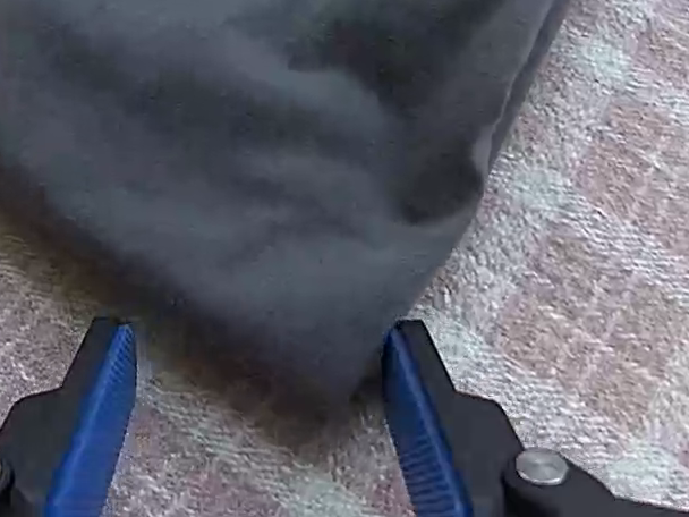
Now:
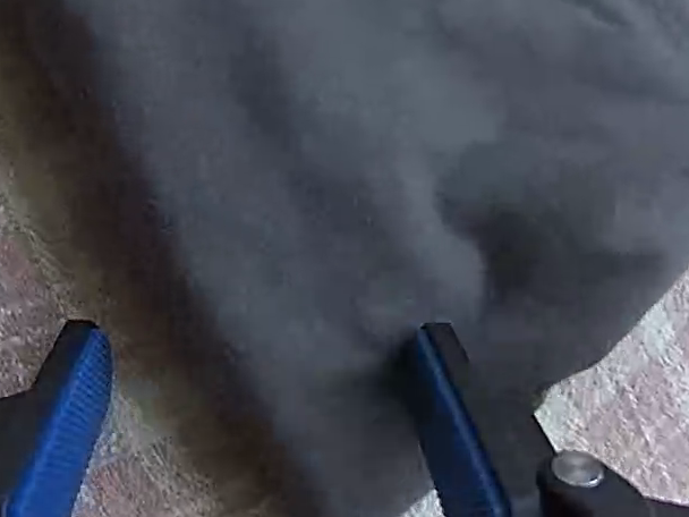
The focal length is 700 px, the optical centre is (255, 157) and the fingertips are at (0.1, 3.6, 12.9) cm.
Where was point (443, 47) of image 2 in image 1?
out of view
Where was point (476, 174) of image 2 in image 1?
[302, 12]
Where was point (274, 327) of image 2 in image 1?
[166, 219]
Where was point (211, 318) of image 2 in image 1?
[114, 242]
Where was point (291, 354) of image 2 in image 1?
[187, 232]
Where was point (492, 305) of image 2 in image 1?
[384, 110]
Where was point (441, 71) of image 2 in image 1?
out of view
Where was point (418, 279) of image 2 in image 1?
[282, 116]
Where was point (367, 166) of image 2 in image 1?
[189, 58]
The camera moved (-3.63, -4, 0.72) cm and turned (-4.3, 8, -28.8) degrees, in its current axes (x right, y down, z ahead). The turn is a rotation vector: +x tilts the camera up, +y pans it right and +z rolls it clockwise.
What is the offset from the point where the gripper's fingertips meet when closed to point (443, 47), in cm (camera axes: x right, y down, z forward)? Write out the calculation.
In image 1: out of view, so can't triangulate
Depth ≈ 13.7 cm
Right of the camera = (x - centre x) * depth / focal length = (443 - 255) * 13.7 / 700 = 3.7 cm
Down from the camera = (y - centre y) * depth / focal length = (47 - 157) * 13.7 / 700 = -2.2 cm
From the fingertips = (right, down, depth) - fingertips = (3.7, -2.2, 13.7) - (0.1, 3.6, 12.9) = (3.6, -5.8, 0.8) cm
Between the fingers? no
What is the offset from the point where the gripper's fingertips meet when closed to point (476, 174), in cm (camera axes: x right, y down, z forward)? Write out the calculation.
In image 1: (302, 12)
Lens distortion: small
Corrected for the turn = (302, 12) rotated by (4.3, -8, 28.8) degrees = (286, -23)
Shift in y = -23 - 174 = -197 px
Pixels from centre = -23 - 157 = -180 px
Depth = (focal length * move down - pixels from centre * move ahead) / shift = (700 * (-4) - (-180) * 0.72) / (-197) = (-2800 - (-129.6)) / (-197) = -2670.4 / (-197) = 13.6 cm
Right of the camera ≈ 4.5 cm
Down from the camera ≈ 0.3 cm
From the fingertips = (right, down, depth) - fingertips = (4.5, 0.3, 13.6) - (0.1, 3.6, 12.9) = (4.4, -3.3, 0.7) cm
Between the fingers? no
